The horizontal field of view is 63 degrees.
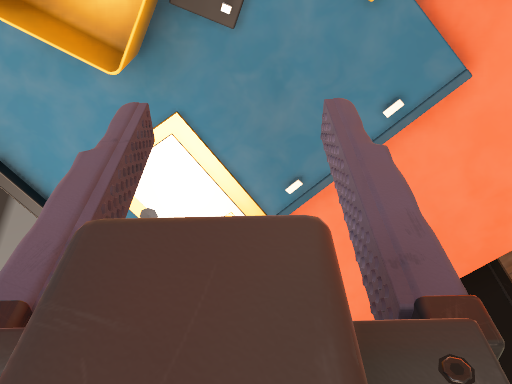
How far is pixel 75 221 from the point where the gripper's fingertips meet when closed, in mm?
82

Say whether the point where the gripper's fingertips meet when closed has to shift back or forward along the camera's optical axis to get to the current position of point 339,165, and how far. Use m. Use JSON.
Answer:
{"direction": "back", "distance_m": 0.034}

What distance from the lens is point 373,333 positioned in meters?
0.063

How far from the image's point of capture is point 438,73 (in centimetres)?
39.1

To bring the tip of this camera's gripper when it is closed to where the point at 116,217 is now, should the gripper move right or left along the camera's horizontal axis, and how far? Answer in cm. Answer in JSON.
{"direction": "left", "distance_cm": 3.2}

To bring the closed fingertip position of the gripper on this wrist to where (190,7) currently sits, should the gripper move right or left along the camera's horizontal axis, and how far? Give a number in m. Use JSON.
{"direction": "left", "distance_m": 0.049}

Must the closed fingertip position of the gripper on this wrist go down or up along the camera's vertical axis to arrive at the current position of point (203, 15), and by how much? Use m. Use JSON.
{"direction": "up", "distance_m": 0.125}

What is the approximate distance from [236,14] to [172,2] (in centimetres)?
5.6

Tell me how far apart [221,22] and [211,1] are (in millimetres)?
19

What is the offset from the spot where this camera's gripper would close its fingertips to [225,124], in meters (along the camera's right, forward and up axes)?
(-0.024, 0.264, 0.041)

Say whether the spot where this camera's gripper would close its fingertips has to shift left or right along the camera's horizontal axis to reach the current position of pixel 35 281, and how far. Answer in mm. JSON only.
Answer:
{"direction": "left", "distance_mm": 37}

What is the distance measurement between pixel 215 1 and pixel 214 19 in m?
0.015

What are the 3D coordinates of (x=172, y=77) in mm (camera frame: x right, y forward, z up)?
(-80, 405, 110)

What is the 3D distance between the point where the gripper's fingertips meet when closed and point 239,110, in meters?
0.260

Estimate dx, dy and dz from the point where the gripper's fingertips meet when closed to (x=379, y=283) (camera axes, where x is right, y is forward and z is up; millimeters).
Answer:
(34, -75, -48)

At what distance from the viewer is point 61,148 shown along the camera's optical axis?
0.455m

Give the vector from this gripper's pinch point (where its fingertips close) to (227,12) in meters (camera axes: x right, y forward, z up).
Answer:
(-0.017, 0.195, 0.126)

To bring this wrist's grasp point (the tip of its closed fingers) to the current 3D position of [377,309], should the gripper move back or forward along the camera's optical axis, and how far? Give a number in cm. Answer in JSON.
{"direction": "back", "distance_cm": 7.1}

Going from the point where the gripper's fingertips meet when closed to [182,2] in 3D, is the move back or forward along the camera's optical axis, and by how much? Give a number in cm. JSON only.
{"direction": "forward", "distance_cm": 19.5}

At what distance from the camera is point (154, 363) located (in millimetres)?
35
